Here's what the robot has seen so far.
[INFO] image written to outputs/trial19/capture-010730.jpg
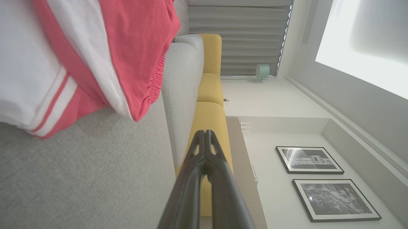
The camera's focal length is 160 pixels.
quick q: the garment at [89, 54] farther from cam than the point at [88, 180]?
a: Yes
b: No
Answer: b: No
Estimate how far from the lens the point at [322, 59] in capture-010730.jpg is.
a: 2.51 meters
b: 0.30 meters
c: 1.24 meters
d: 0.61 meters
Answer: a: 2.51 meters
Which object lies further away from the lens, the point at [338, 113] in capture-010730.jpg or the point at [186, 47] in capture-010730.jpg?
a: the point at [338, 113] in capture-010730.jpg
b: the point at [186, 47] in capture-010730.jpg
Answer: a: the point at [338, 113] in capture-010730.jpg
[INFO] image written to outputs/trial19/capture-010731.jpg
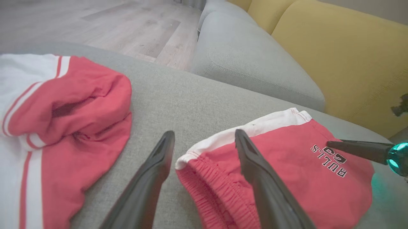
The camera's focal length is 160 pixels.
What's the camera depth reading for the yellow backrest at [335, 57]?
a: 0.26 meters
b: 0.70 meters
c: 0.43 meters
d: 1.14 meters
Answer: b: 0.70 meters
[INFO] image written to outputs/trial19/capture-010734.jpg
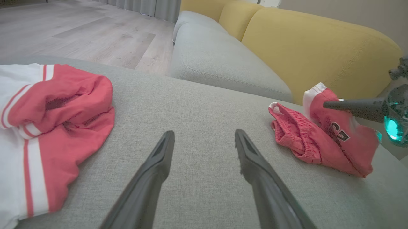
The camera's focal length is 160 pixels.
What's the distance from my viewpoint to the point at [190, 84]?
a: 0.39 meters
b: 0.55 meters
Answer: a: 0.39 meters
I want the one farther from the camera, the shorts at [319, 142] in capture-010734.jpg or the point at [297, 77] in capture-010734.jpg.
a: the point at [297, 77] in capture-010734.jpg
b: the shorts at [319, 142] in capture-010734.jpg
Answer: a: the point at [297, 77] in capture-010734.jpg
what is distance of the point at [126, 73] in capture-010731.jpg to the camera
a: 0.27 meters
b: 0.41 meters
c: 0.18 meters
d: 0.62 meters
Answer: a: 0.27 meters
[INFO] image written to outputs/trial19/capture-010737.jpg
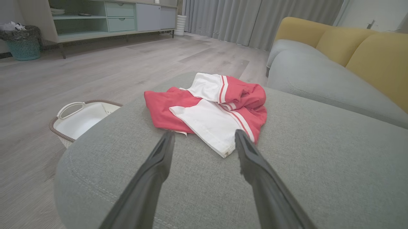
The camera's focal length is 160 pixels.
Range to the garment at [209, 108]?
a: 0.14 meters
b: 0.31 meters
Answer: b: 0.31 meters
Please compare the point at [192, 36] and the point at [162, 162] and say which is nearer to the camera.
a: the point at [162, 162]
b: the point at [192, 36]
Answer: a: the point at [162, 162]
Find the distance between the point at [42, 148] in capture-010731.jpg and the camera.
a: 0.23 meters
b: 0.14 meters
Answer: b: 0.14 meters
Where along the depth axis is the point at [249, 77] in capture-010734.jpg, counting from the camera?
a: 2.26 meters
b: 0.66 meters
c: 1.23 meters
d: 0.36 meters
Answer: b: 0.66 meters
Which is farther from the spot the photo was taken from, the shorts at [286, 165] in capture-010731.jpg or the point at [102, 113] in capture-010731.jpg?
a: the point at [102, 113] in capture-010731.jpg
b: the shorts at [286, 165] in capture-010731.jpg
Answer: b: the shorts at [286, 165] in capture-010731.jpg
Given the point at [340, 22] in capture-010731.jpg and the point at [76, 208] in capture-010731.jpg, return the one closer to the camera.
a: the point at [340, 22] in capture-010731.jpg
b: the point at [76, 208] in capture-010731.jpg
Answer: b: the point at [76, 208] in capture-010731.jpg
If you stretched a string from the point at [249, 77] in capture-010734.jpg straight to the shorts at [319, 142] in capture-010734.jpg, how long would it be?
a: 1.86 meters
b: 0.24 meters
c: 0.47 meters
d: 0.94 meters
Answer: c: 0.47 meters
